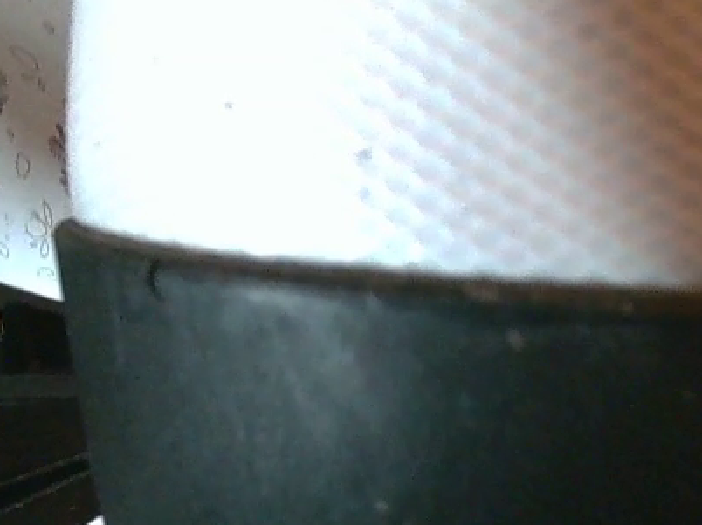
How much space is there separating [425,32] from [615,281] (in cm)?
2.6

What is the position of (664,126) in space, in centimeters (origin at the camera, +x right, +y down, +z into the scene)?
(2.6, -1.1, 5.8)

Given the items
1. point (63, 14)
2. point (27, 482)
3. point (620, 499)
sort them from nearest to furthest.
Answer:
point (620, 499)
point (27, 482)
point (63, 14)

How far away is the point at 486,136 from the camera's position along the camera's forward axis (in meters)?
0.058

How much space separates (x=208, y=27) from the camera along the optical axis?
0.062 metres

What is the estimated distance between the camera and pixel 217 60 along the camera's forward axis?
0.205ft

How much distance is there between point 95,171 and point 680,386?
60mm

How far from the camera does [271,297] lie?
0.059 m

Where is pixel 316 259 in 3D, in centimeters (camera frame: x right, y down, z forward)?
(-0.3, 0.0, 6.0)

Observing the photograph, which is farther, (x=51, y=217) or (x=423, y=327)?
(x=51, y=217)

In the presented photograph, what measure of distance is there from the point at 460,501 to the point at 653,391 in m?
0.019

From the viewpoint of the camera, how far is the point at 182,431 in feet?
0.212

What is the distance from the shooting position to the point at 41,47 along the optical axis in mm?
250

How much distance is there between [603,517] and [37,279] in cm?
25.8

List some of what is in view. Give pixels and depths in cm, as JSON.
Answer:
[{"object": "shell", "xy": [481, 81], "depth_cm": 5.8}]

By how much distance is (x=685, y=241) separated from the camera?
5.8 centimetres

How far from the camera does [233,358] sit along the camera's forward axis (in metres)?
0.061

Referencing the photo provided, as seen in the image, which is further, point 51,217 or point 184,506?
point 51,217
